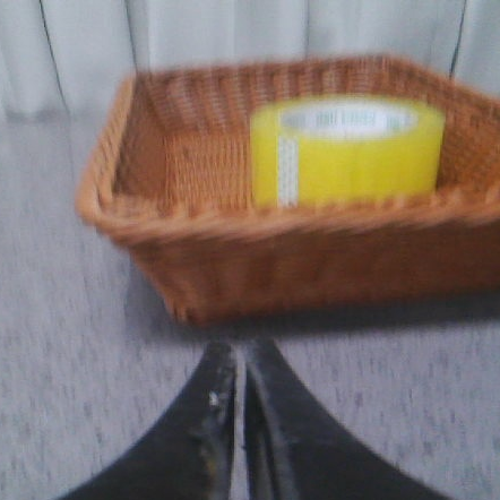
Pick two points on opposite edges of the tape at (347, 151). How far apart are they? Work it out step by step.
Physical size ≈ 10.1 cm
Opposite edges: (251, 152), (440, 147)
Size in pixels = √((440 − 251)² + (152 − 147)²) = 189 px
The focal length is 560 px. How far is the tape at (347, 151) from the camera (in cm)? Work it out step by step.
Depth = focal length × physical size / size in pixels = 560 × 10.1 / 189 = 29.9 cm
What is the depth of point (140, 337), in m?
0.25
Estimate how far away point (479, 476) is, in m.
0.18
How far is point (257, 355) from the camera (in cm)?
10.3
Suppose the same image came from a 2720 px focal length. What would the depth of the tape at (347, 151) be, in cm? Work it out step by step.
Depth = focal length × physical size / size in pixels = 2720 × 10.1 / 189 = 145.4 cm
